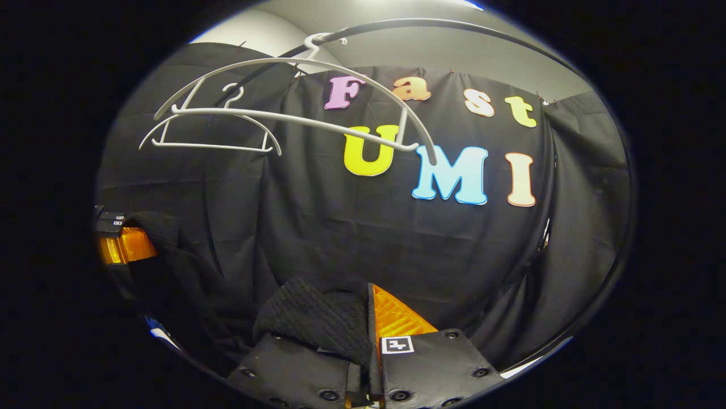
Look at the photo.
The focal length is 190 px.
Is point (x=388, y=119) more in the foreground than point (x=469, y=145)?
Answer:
No.
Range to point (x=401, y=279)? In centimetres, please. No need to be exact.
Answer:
75 cm.
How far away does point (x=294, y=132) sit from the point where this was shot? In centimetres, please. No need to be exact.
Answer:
94 cm.
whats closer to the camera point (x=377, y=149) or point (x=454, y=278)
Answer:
Point (x=454, y=278).
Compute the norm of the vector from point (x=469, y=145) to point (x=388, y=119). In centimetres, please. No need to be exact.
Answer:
44 cm.
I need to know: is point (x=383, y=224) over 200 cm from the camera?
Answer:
No.
